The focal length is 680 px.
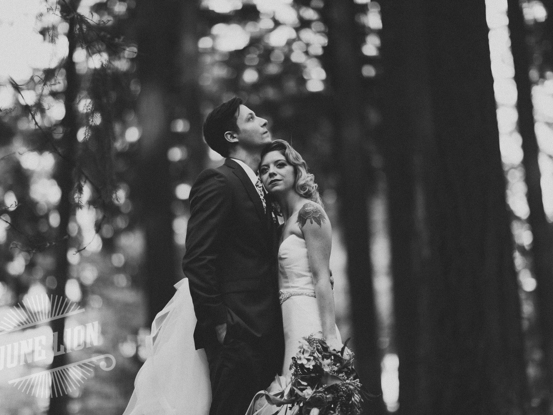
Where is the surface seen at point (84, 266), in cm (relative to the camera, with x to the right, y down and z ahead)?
(-611, 187, 2177)

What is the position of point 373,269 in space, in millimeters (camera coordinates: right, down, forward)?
(1805, 1149, 12678)

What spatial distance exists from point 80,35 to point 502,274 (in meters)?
4.15

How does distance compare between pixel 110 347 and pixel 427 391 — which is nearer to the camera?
pixel 427 391

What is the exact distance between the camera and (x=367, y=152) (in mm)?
12998

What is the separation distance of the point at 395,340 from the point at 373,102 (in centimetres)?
525

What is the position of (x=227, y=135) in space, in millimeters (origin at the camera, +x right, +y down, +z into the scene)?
(-320, -468, 4466)

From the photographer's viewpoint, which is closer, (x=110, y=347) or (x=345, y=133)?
(x=345, y=133)

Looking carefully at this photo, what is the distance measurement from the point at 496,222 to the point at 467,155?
2.30ft

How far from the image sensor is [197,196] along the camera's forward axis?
4.11 metres

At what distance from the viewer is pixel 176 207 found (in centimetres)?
1654

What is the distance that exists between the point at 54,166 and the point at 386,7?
7891mm

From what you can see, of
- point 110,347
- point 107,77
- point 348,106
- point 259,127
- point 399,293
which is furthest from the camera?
point 110,347

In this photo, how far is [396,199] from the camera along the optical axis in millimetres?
9380

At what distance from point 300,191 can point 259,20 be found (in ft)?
30.1

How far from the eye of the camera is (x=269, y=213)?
14.4 ft

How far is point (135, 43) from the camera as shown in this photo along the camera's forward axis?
10889 mm

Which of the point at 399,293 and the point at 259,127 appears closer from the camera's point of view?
the point at 259,127

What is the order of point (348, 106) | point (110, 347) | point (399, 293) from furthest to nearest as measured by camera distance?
point (110, 347) → point (348, 106) → point (399, 293)

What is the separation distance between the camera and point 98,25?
5.24m

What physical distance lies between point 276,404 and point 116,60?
3.74 meters

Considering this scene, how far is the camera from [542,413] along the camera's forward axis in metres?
8.86

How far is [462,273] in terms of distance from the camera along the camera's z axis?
6.26 m
